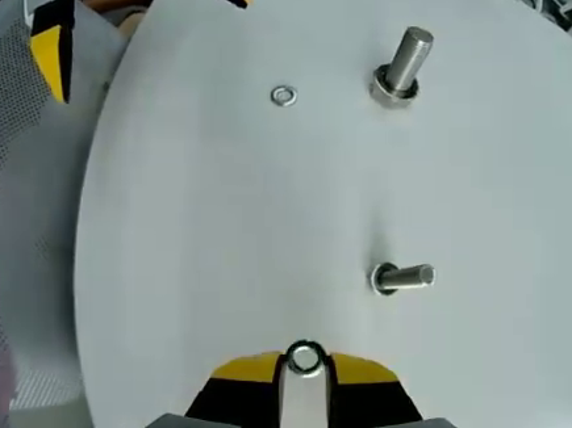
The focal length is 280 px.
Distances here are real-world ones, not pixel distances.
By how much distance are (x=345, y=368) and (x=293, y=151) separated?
134 mm

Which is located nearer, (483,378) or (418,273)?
(418,273)

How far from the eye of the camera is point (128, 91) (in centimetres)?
20.1

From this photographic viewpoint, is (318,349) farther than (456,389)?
No

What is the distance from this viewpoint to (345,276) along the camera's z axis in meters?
0.16

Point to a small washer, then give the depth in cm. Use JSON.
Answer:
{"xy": [304, 357], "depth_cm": 11.4}

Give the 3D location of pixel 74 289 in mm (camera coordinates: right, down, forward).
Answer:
(-158, 53, 158)

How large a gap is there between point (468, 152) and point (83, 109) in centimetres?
32.8

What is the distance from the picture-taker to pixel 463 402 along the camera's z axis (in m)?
0.13

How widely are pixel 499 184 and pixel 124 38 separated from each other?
0.39m

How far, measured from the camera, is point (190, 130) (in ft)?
0.61

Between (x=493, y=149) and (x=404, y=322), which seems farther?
(x=493, y=149)

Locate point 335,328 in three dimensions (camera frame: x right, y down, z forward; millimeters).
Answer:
(29, 67, 151)

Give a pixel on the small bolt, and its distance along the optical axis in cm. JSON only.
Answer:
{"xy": [403, 277], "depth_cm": 12.1}

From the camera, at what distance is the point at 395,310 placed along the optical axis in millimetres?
153

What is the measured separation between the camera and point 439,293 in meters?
0.15

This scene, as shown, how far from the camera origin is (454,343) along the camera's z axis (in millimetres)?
146

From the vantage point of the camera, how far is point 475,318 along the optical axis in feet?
0.49

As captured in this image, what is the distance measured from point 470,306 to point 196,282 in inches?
7.10
